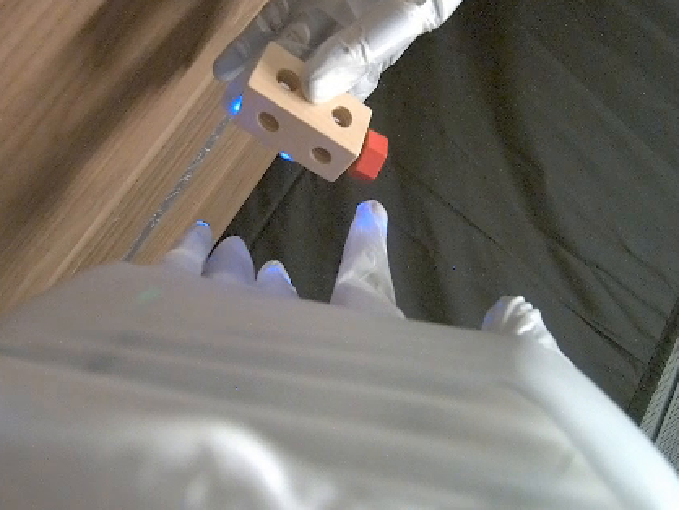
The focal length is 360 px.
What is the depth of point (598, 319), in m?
0.71
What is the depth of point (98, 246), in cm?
30.8
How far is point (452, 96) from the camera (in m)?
0.74
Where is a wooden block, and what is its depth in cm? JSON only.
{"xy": [314, 130], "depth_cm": 18.2}
